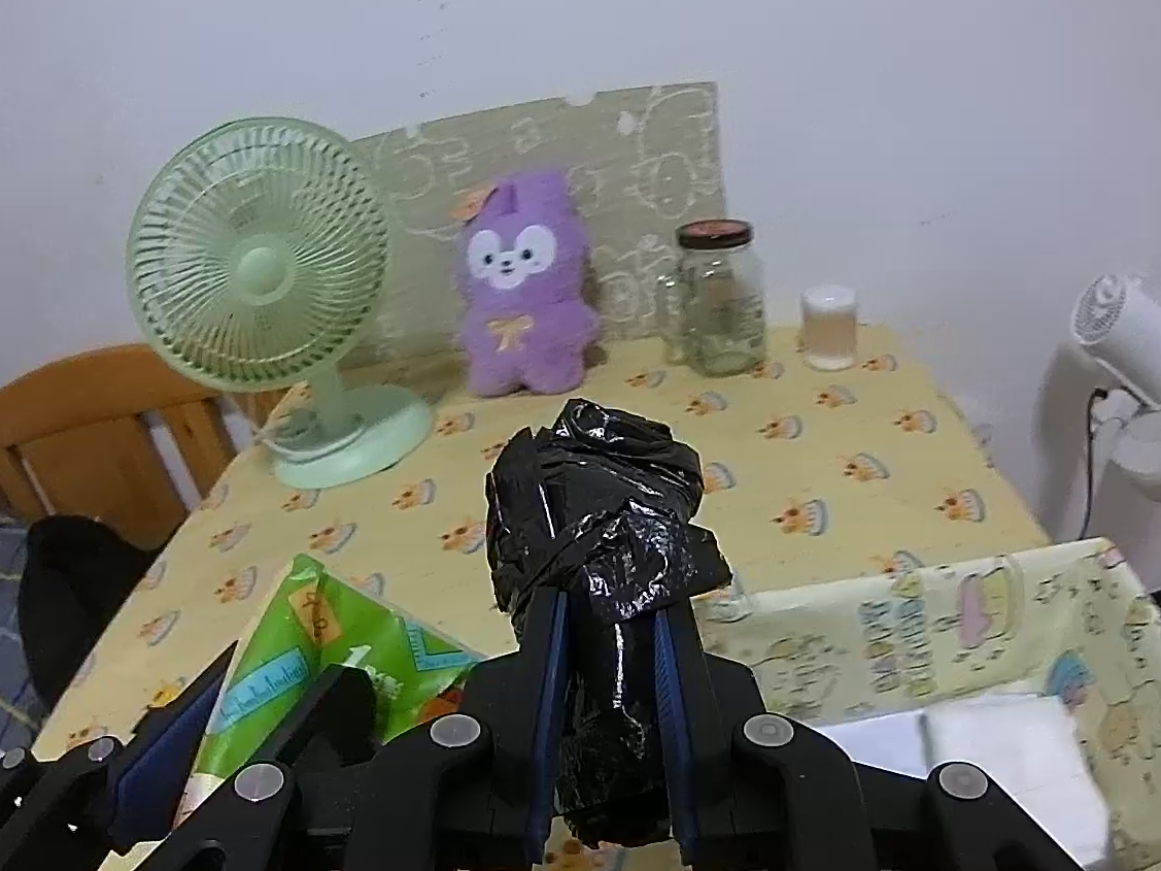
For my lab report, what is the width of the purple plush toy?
4.7 inches.

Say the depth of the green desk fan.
15.1 inches.

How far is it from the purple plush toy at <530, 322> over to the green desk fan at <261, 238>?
10.5 inches.

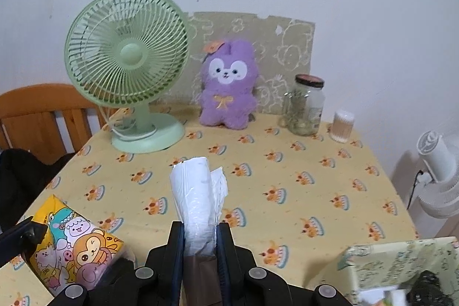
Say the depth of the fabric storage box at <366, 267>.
6.3 inches.

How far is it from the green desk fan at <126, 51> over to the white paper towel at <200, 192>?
11.2 inches.

